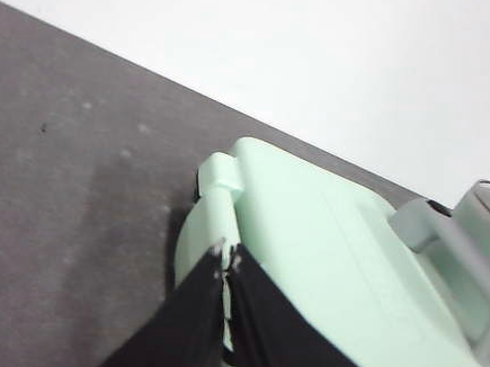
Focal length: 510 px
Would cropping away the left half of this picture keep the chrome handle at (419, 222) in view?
yes
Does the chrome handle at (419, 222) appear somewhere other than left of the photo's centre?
yes
